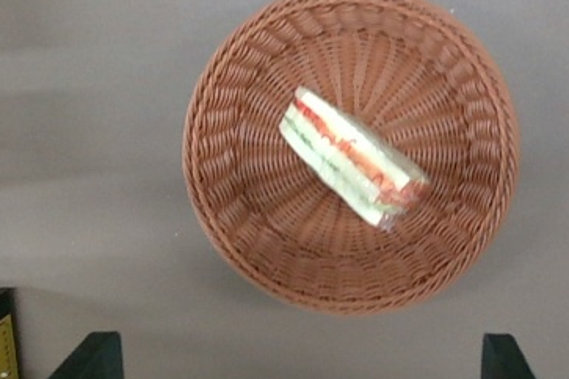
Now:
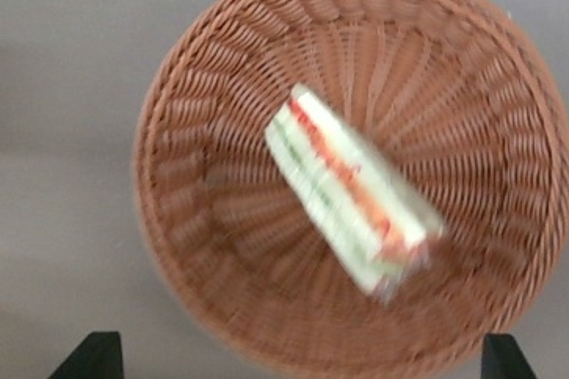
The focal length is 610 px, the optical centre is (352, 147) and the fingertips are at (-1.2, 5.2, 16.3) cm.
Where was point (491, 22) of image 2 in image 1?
[436, 19]
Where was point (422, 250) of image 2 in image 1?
[409, 190]
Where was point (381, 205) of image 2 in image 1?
[375, 164]
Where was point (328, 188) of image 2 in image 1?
[334, 158]
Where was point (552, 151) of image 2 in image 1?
[497, 108]
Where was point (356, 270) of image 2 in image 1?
[363, 211]
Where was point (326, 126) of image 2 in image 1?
[326, 113]
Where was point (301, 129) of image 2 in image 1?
[307, 119]
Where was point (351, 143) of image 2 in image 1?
[347, 123]
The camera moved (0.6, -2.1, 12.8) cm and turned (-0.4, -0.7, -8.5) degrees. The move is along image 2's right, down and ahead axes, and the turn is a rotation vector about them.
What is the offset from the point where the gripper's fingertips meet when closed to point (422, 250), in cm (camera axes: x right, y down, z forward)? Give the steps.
Same point in image 1: (409, 190)
Lens distortion: small
Corrected for the turn = (409, 190) rotated by (0.4, 0.7, 8.5) degrees = (410, 194)
Disparity in y = 194 - 250 = -56 px
Pixels from centre = 194 - 147 = 47 px
Depth = (focal length * move down - pixels from centre * move ahead) / disparity = (610 * (-2.1) - 47 * 12.8) / (-56) = (-1281 - 601.6) / (-56) = -1882.6 / (-56) = 33.6 cm
Right of the camera = (x - centre x) * depth / focal length = (422 - 352) * 33.6 / 610 = 3.9 cm
Down from the camera = (y - centre y) * depth / focal length = (250 - 147) * 33.6 / 610 = 5.7 cm
Offset = (right, down, depth) - fingertips = (3.9, 5.7, 33.6) - (-1.2, 5.2, 16.3) = (5.1, 0.5, 17.3) cm
Would the fingertips close on that exact spot? no
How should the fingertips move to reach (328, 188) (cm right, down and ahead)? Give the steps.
Same point in image 1: (334, 158)
Lens distortion: small
Corrected for the turn = (334, 158) rotated by (0.4, 0.7, 8.5) degrees = (340, 152)
Disparity in y = 152 - 188 = -36 px
Pixels from centre = 152 - 147 = 5 px
Depth = (focal length * move down - pixels from centre * move ahead) / disparity = (610 * (-2.1) - 5 * 12.8) / (-36) = (-1281 - 64) / (-36) = -1345 / (-36) = 37.4 cm
Right of the camera = (x - centre x) * depth / focal length = (328 - 352) * 37.4 / 610 = -1.5 cm
Down from the camera = (y - centre y) * depth / focal length = (188 - 147) * 37.4 / 610 = 2.5 cm
Offset = (right, down, depth) - fingertips = (-1.5, 2.5, 37.4) - (-1.2, 5.2, 16.3) = (-0.3, -2.7, 21.1) cm
Would the fingertips close on that exact spot? no
